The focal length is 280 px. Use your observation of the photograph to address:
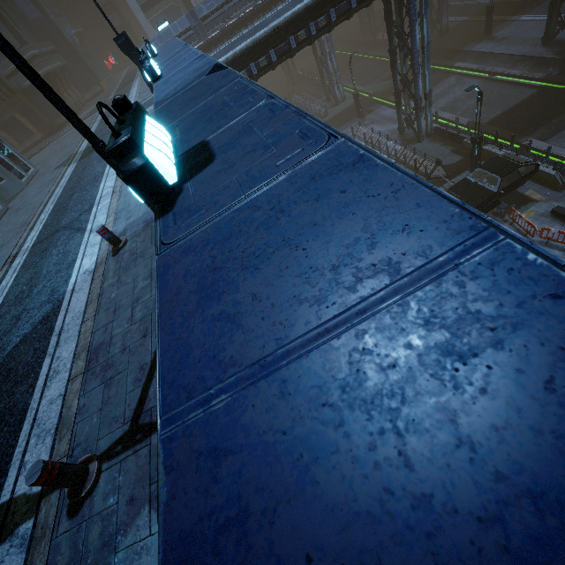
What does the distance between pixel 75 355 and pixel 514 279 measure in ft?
20.1

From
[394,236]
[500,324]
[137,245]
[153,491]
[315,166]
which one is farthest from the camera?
[137,245]

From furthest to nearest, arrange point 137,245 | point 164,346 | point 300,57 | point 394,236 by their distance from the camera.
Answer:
point 300,57 → point 137,245 → point 164,346 → point 394,236

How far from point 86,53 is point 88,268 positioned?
51817 millimetres

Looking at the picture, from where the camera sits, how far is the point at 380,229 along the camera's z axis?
1.00m

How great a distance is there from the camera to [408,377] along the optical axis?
0.69m

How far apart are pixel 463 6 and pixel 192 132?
5257cm

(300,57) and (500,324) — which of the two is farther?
(300,57)

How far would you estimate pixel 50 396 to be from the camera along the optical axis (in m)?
4.52

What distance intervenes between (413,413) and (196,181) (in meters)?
1.87

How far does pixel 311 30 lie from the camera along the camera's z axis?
16.2 metres

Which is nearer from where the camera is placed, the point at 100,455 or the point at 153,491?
the point at 153,491

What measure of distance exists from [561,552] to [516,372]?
287mm

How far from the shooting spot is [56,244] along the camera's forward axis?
352 inches

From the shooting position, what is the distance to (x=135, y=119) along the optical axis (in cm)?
204

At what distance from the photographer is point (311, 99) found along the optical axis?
3569 centimetres

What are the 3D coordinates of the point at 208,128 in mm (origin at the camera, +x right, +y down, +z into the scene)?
(-661, -1381, 2533)

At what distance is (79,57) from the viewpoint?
37125 mm

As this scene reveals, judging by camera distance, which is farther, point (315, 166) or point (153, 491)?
point (153, 491)

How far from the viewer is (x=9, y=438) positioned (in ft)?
14.3

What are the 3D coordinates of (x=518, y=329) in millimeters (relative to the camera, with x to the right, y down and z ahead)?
(542, 108, 649)

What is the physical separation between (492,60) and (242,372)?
3950cm

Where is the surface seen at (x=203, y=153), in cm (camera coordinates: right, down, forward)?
(-62, -101, 221)
